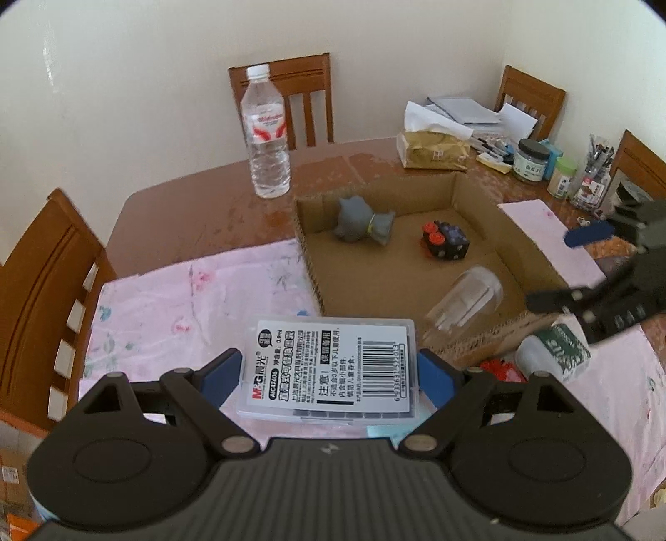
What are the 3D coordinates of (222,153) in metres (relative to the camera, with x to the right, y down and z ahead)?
(-0.454, -0.535, 1.187)

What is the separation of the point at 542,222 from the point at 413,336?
459 millimetres

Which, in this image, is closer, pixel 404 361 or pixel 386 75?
pixel 404 361

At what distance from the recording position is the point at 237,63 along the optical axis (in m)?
0.93

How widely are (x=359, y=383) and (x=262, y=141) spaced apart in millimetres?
406

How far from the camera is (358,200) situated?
0.38m

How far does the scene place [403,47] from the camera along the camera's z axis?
1.03 meters

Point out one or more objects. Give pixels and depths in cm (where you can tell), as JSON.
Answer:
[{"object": "water bottle", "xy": [266, 133]}, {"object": "white barcode label", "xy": [331, 366], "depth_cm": 14.1}, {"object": "cardboard box", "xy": [308, 254]}]

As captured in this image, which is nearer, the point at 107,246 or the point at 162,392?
the point at 162,392

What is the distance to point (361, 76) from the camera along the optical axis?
3.602 ft

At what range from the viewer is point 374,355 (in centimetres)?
14.4

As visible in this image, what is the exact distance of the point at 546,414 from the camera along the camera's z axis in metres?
0.06

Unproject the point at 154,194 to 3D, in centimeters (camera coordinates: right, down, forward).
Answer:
(-36.8, -17.9, 55.9)

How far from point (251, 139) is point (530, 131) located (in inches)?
49.74

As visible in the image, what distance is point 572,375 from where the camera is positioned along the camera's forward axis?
22.3 cm

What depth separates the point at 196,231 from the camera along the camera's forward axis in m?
0.46

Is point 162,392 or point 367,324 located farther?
point 367,324

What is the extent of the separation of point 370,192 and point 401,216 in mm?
69
